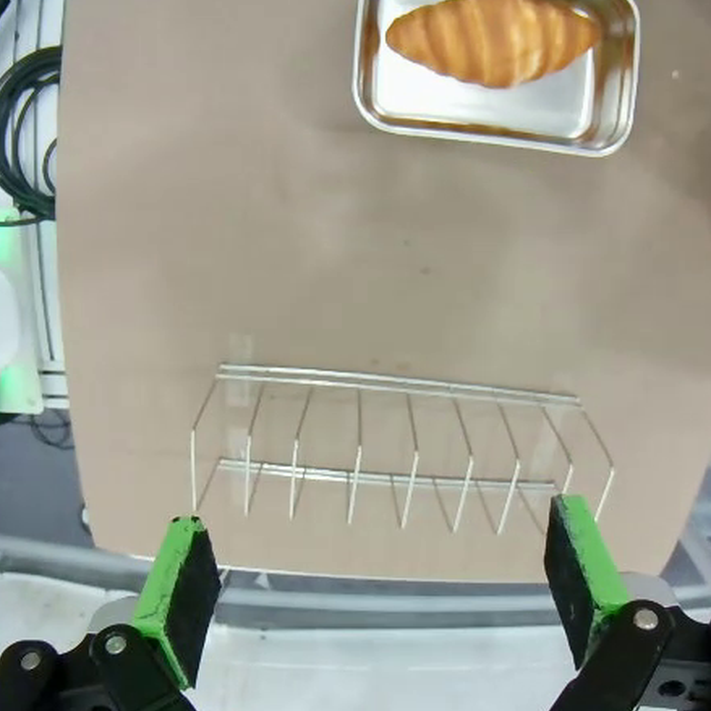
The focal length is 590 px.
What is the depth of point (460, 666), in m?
1.648
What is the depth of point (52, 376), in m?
0.594
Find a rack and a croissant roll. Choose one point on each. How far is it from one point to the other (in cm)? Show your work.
Rack: at (452, 449), depth: about 50.1 cm
Croissant roll: at (493, 39), depth: about 33.0 cm
Difference in the image plane: about 27.7 cm
Depth difference = 50.1 - 33.0 = 17.1 cm
Straight-line distance = sqrt(difference in the image plane^2 + depth difference^2) = sqrt(27.7^2 + 17.1^2) = 32.6 cm
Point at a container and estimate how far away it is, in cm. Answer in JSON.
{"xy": [579, 109], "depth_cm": 39.0}
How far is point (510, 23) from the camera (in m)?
0.321
